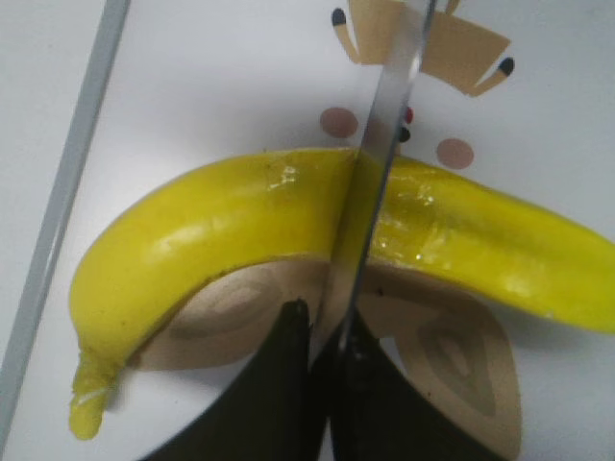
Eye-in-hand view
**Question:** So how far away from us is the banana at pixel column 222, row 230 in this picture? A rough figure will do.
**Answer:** 116 mm

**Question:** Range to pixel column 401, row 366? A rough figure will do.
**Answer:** 154 mm

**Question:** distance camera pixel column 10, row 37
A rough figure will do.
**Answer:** 145 mm

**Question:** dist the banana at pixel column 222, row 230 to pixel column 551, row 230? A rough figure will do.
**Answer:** 89 mm

